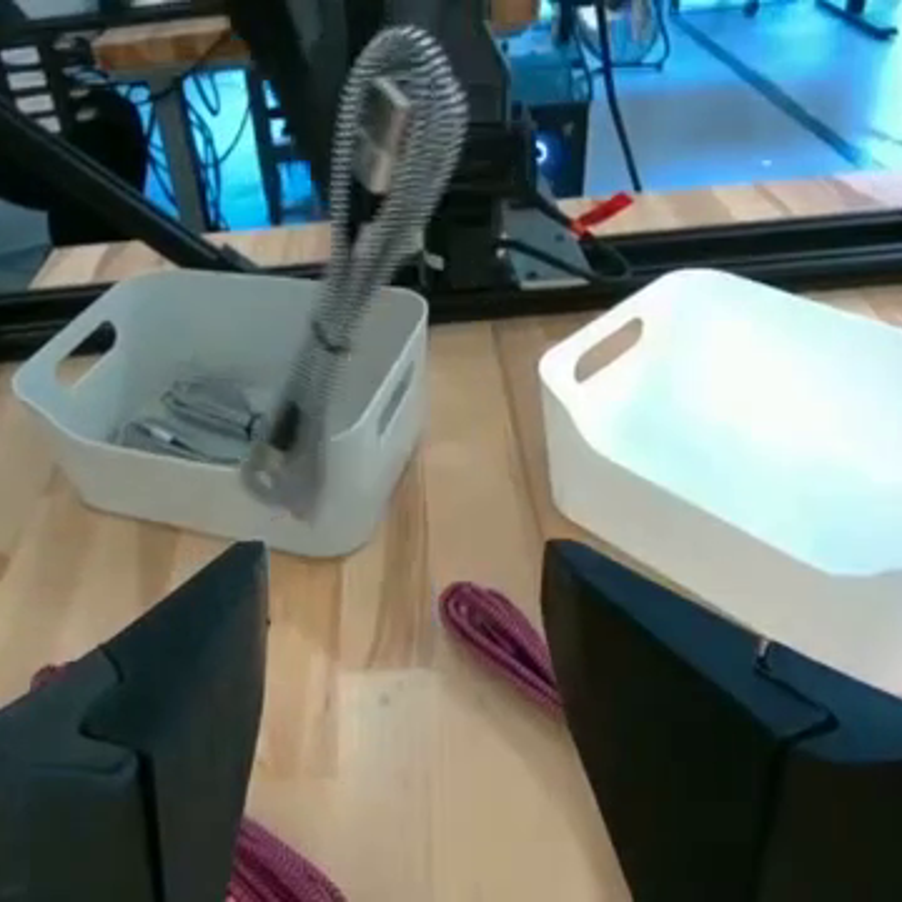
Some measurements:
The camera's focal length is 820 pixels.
In the gripper's forward direction, the gap from the tips to the white bin at (828, 464) measures 28.4 cm.
The white bin at (828, 464) lies to the gripper's right.
